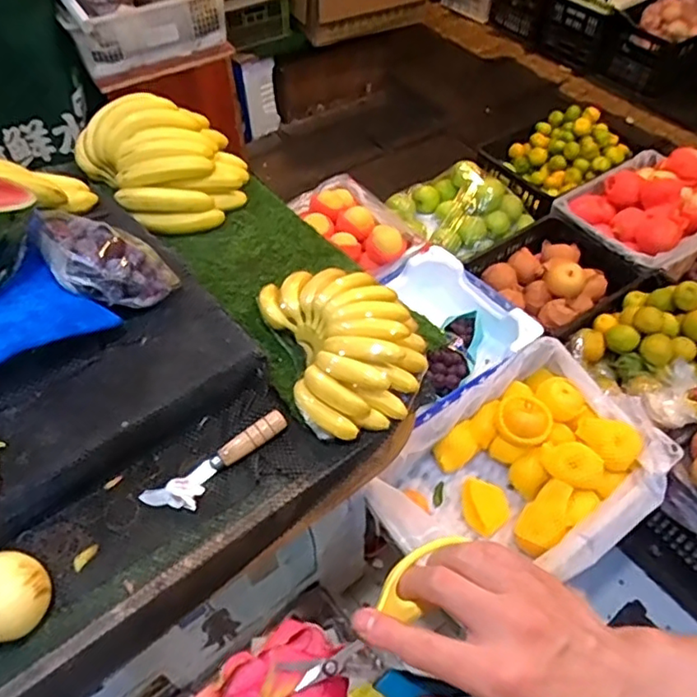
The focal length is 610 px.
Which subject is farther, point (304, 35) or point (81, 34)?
point (304, 35)

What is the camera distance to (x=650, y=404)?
1307 mm

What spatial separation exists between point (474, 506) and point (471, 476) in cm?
8.0

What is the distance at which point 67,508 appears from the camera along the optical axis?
0.683 metres

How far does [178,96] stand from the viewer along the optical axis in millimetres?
2048

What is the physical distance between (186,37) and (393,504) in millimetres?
1650

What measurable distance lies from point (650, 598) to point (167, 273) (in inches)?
51.56

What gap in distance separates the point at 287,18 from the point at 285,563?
217.6 cm

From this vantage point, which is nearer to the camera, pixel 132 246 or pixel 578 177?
pixel 132 246

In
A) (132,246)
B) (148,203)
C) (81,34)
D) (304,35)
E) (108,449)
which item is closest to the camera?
(108,449)

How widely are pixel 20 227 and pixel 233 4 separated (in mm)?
1920

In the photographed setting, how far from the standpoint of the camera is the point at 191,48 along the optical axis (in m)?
1.964

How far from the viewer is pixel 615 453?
113.6cm

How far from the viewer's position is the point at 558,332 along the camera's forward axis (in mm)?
1555

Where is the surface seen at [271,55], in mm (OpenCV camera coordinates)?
(-315, -1194, 2460)

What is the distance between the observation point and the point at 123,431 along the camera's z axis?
2.212 ft

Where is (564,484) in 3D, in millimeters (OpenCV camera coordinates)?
(404, 254, 1133)

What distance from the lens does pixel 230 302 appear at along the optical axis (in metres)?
0.865

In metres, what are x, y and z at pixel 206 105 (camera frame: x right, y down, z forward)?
(-0.498, -0.855, 2.130)

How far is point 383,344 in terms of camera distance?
718 mm

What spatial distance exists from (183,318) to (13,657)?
400mm

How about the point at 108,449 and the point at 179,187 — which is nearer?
the point at 108,449

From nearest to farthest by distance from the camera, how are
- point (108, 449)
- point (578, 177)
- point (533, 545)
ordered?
1. point (108, 449)
2. point (533, 545)
3. point (578, 177)
